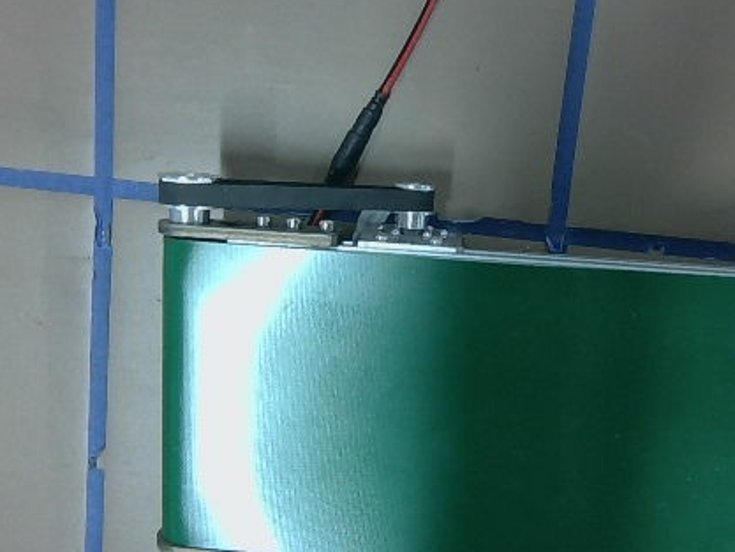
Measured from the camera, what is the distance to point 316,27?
416mm

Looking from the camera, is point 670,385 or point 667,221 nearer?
point 670,385

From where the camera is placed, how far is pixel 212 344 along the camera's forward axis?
0.379 m

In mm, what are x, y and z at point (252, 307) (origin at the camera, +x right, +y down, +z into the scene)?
(-52, 14, 374)

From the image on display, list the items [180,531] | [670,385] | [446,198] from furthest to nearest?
1. [446,198]
2. [180,531]
3. [670,385]

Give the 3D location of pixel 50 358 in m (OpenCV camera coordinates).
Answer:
(-0.175, 0.046, 0.465)

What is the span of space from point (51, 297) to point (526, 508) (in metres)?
0.276

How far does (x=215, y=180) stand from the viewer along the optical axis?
1.223 ft

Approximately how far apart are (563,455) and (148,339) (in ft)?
0.759

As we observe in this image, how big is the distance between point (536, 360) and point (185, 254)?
0.165 metres

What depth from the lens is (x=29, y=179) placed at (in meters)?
0.446

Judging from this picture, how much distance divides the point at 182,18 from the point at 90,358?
0.625 ft

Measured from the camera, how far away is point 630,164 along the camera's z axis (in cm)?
41.5

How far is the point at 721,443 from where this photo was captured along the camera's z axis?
367 mm

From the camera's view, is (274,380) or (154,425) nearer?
(274,380)

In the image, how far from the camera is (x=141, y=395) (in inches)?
18.28

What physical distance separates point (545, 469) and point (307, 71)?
230 mm

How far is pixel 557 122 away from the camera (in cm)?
41.5

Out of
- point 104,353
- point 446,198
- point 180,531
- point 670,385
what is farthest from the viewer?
point 104,353

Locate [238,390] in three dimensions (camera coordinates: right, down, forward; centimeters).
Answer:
(-5.9, 5.3, 38.2)

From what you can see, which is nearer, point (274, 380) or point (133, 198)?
point (274, 380)

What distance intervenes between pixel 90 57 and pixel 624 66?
273mm

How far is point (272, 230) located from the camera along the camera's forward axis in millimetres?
366
